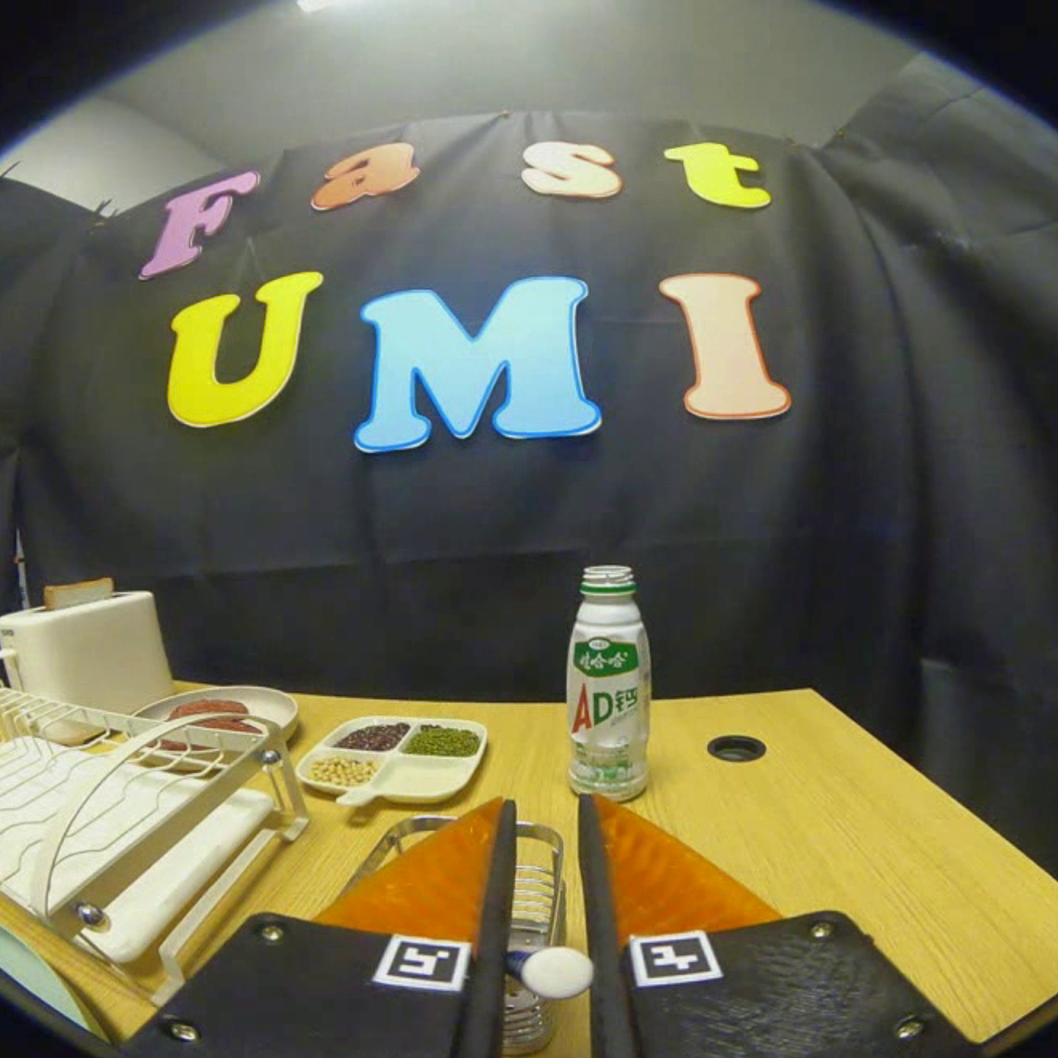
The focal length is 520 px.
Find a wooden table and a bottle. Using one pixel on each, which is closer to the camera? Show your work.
Wooden table: at (892, 865), depth ≈ 23.2 cm
Bottle: at (609, 685), depth ≈ 35.2 cm
Depths: 23.2 < 35.2
Closer to the camera: wooden table
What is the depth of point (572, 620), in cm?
70.8
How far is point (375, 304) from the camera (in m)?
0.658
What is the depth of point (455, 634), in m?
0.712
